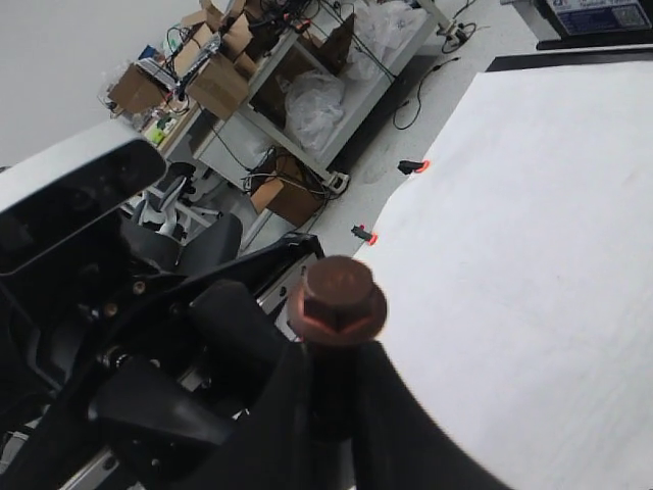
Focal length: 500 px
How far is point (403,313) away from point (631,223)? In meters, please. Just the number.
0.248
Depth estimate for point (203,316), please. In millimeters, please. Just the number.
155
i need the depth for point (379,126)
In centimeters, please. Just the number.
236.3
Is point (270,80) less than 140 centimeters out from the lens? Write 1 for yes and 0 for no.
0
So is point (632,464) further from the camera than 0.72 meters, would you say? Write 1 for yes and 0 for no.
0
